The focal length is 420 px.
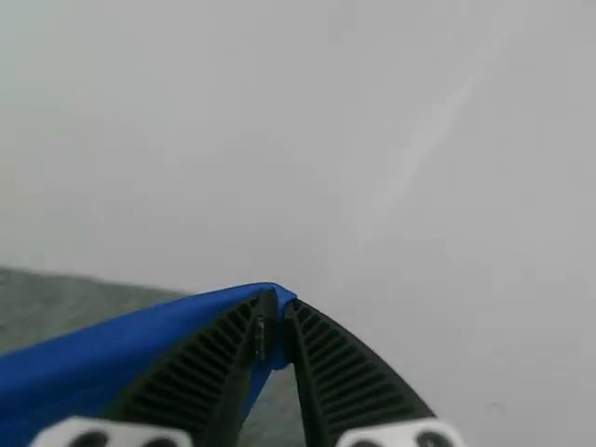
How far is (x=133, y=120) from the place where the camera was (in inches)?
18.94

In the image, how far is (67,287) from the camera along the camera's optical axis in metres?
0.545

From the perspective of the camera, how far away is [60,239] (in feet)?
1.729

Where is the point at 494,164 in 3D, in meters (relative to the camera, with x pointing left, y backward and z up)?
(-0.267, -0.599, 0.085)

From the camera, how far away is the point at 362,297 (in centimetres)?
70.5

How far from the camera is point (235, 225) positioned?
24.59 inches

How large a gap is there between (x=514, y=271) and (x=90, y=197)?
0.563m

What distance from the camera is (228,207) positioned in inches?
23.66

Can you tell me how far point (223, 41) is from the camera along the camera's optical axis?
471 millimetres

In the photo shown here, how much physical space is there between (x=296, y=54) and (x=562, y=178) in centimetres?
38.3

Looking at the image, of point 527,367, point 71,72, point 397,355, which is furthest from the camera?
point 397,355

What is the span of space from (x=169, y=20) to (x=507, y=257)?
518mm

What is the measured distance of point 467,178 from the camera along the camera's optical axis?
0.618m

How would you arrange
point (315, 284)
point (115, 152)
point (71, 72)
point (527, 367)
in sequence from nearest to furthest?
point (71, 72) < point (115, 152) < point (527, 367) < point (315, 284)

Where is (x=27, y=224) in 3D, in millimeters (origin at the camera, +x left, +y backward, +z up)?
(332, -500, -1)

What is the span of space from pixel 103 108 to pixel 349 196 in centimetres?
37.8

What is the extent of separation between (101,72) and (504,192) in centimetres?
52.7

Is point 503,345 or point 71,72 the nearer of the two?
point 71,72

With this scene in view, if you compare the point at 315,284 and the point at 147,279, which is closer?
the point at 147,279

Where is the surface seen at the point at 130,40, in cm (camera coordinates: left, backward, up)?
(18.2, -43.5, 18.9)

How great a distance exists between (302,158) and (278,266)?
0.661ft

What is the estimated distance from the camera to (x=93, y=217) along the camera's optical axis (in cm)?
52.9

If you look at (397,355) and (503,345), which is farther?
(397,355)
